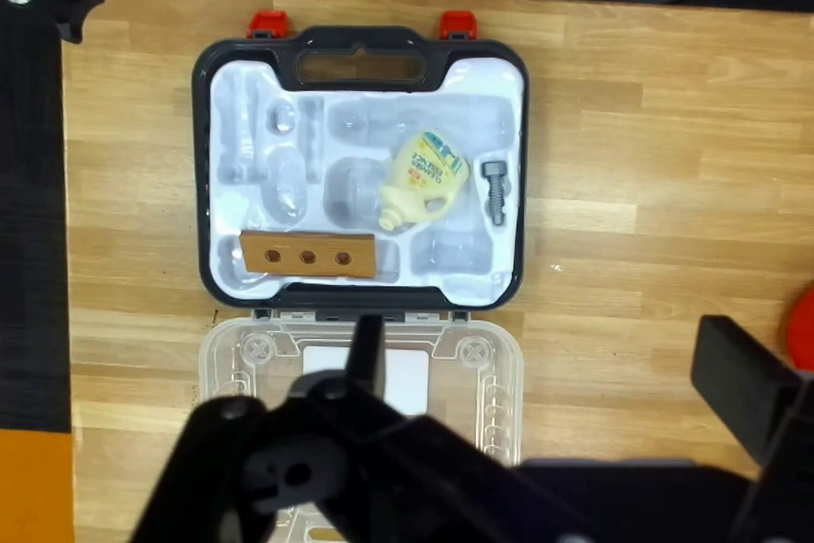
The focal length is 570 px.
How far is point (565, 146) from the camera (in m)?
0.531
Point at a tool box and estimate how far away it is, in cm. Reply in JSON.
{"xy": [201, 186], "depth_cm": 48.5}
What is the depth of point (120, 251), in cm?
54.8
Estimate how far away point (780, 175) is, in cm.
53.1
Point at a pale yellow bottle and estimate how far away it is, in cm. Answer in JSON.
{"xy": [425, 178], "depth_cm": 45.8}
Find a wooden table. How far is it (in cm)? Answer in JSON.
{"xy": [621, 216], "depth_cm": 53.9}
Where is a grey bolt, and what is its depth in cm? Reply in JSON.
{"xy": [495, 191], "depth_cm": 48.7}
